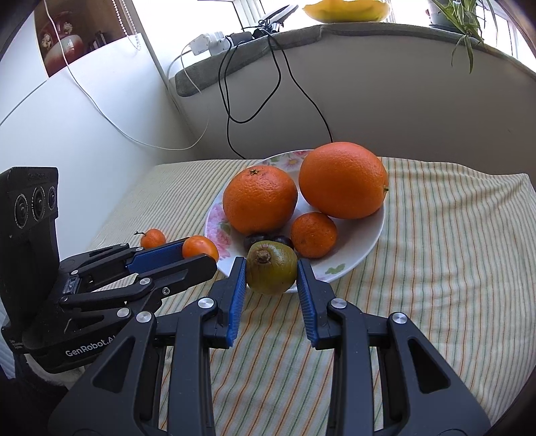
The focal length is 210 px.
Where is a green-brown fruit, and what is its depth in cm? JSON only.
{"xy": [272, 267], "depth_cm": 10.6}
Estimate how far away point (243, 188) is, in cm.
18.2
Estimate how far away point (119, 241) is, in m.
0.305
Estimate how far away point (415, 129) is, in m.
0.333
